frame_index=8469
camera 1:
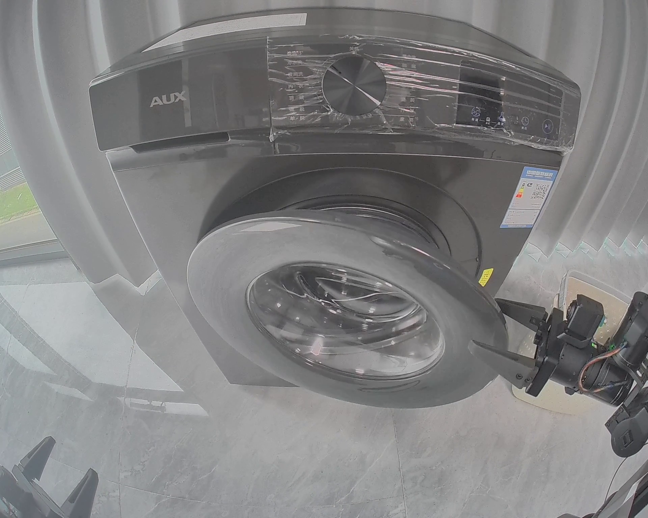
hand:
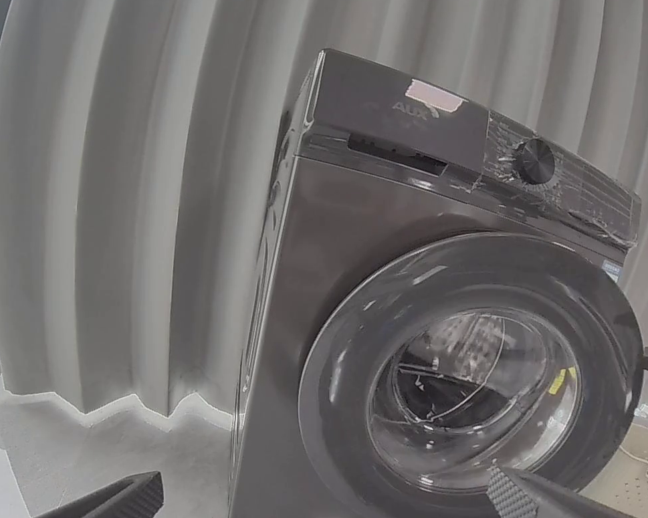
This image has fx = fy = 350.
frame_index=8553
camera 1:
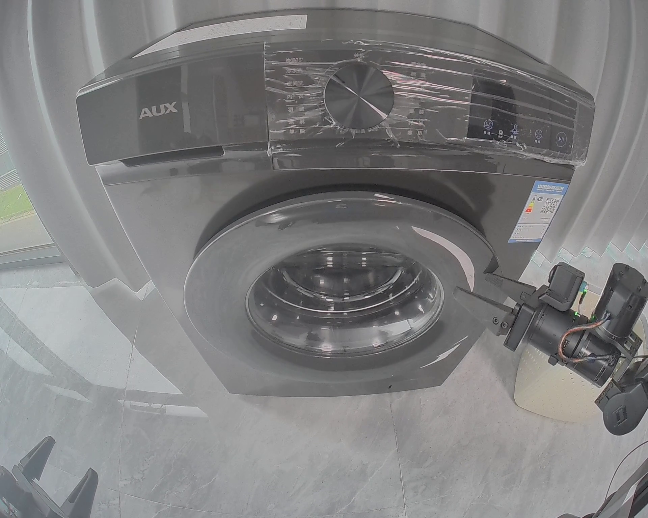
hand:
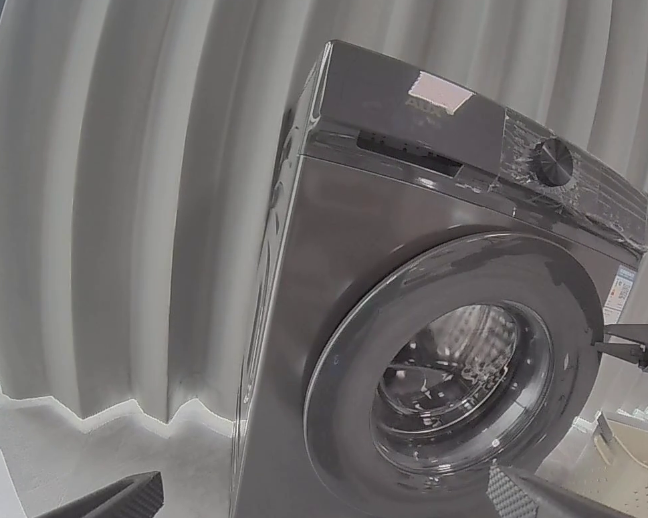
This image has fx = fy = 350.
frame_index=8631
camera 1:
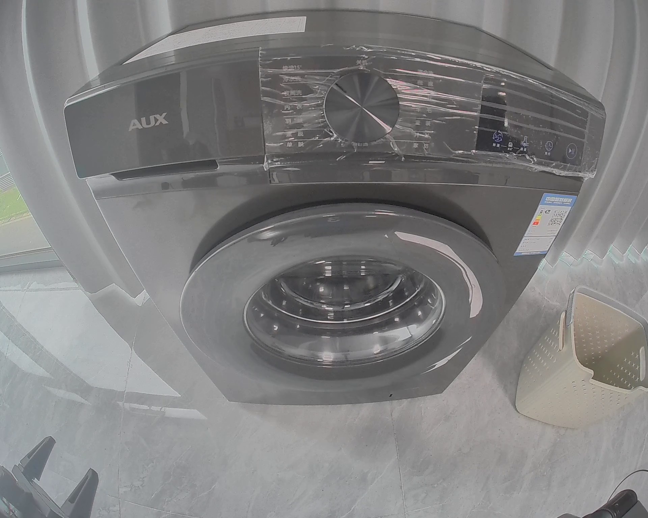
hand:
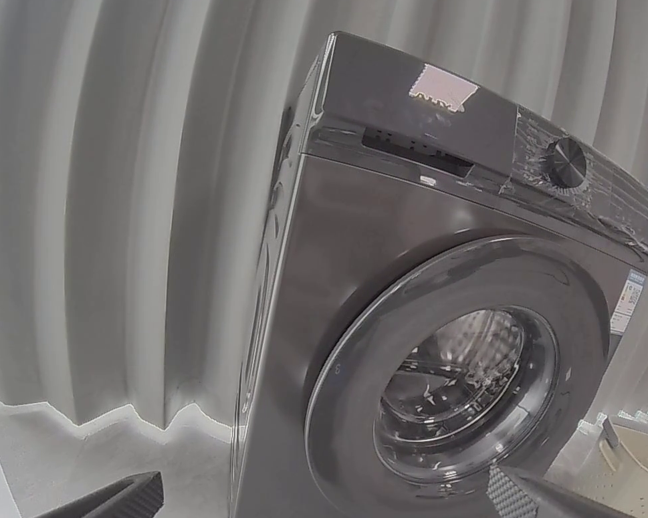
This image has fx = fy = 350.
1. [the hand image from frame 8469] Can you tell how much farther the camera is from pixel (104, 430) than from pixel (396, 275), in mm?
Pixel (104, 430) is 348mm farther back.
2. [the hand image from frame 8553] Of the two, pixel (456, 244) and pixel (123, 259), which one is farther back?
Probably pixel (123, 259).
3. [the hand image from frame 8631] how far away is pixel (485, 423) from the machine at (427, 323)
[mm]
Around 333mm.
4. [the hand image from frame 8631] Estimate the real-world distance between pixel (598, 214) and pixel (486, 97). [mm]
Roughly 220mm in a straight line.
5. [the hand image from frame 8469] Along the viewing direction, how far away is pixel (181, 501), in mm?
That's 610mm.
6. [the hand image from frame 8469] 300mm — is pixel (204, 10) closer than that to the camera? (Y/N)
N
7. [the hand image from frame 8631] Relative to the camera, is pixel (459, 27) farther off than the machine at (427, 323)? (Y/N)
Y
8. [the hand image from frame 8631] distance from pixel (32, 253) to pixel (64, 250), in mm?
Looks like 134mm.
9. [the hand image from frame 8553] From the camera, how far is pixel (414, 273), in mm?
I'd estimate 362mm.
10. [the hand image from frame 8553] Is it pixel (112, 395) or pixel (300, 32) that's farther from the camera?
Pixel (112, 395) is more distant.
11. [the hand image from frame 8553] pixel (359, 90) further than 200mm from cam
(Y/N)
Y
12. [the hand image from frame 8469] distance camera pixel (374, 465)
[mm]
447mm.
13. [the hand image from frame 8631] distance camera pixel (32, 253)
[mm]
631mm.
